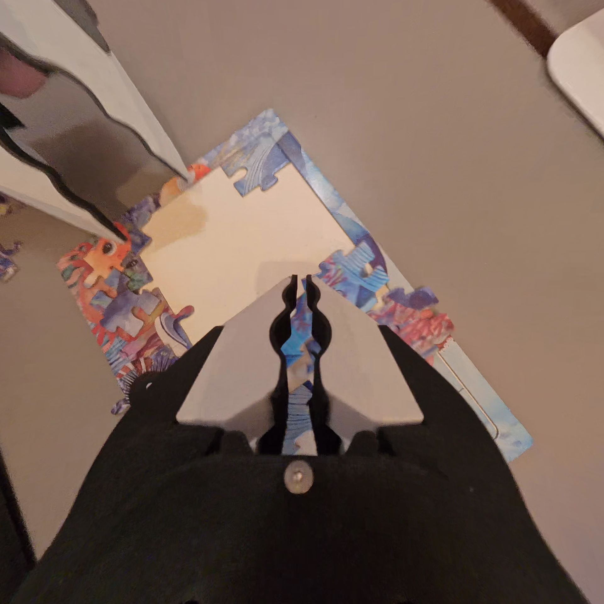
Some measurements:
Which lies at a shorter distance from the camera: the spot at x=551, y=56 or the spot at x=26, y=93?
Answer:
the spot at x=26, y=93
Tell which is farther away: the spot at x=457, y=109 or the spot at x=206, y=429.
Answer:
the spot at x=457, y=109
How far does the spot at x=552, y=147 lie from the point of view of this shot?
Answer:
7.1 in
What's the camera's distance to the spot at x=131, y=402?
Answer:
7.3 in
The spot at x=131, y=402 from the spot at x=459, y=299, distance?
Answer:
9.7 in
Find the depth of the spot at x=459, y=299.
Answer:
6.9 in
